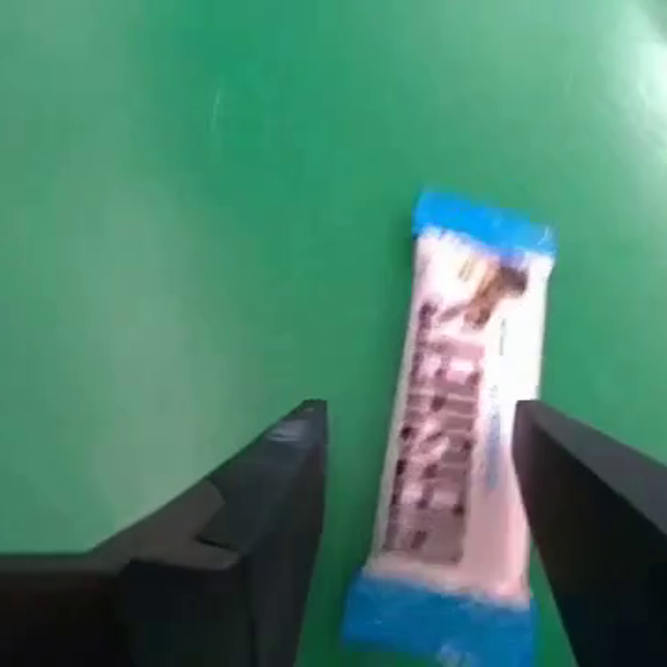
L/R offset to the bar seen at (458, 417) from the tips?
0.2 inches right.

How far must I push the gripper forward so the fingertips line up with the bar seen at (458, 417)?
0.4 inches.

